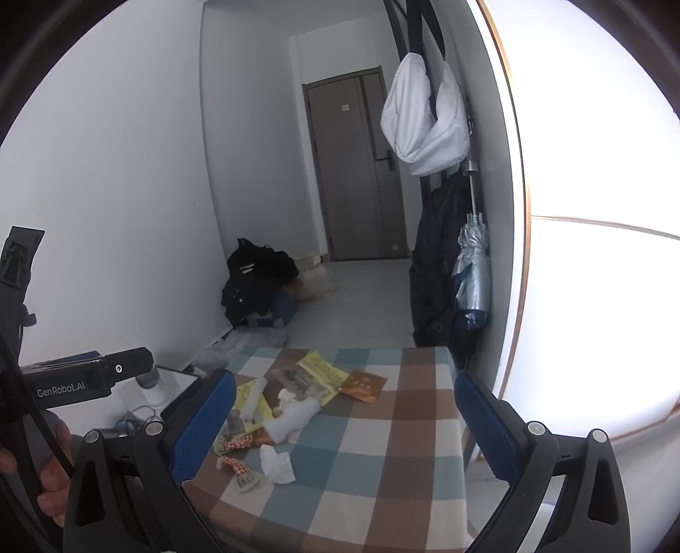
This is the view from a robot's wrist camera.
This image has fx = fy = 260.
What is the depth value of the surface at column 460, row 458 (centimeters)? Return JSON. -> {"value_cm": 25.6}
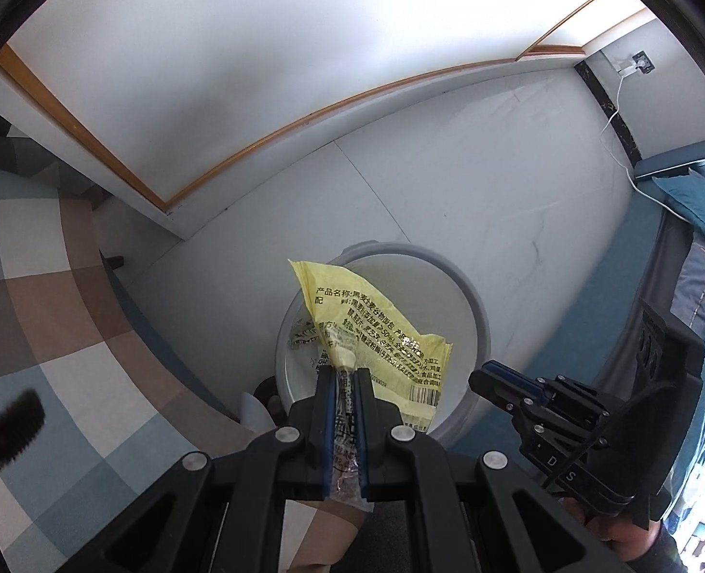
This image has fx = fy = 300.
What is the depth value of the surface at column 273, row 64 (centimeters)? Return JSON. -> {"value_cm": 20.6}
